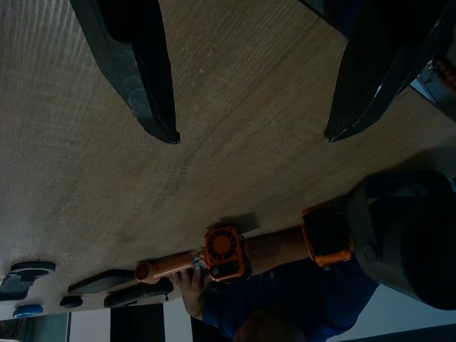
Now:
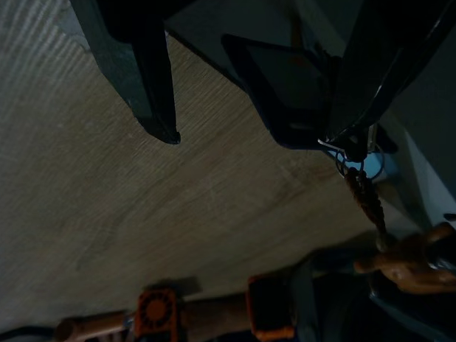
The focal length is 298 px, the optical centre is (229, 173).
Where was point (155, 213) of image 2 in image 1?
[220, 149]
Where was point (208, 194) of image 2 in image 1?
[269, 125]
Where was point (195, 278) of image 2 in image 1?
[254, 214]
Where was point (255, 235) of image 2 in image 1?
[311, 164]
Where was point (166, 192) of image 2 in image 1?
[231, 127]
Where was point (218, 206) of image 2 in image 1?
[278, 137]
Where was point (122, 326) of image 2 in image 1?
[190, 264]
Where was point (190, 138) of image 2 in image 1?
[256, 67]
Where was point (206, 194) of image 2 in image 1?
[267, 124]
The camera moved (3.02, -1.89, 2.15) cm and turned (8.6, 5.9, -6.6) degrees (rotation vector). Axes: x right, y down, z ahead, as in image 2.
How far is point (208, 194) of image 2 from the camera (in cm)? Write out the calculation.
Match in image 1: (269, 125)
Lens distortion: small
Without the rotation = (269, 125) rotated by (-8.6, -5.9, 6.6) degrees = (240, 173)
Shift in x = 240 - 208 = 32 px
Pixels from centre = 240 - 229 = 11 px
Depth = (focal length · move right - pixels from centre · move ahead) / shift = (298 · 3.02 - 11 · 2.15) / 32 = (899.96 - 23.65) / 32 = 876.31 / 32 = 27.4 cm
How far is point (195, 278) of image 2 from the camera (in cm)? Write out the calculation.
Match in image 1: (254, 214)
Lens distortion: small
Without the rotation = (254, 214) rotated by (-8.6, -5.9, 6.6) degrees = (216, 262)
Shift in x = 216 - 195 = 21 px
Pixels from centre = 216 - 229 = -13 px
Depth = (focal length · move right - pixels from centre · move ahead) / shift = (298 · 3.02 - (-13) · 2.15) / 21 = (899.96 - (-27.95)) / 21 = 927.91 / 21 = 44.2 cm
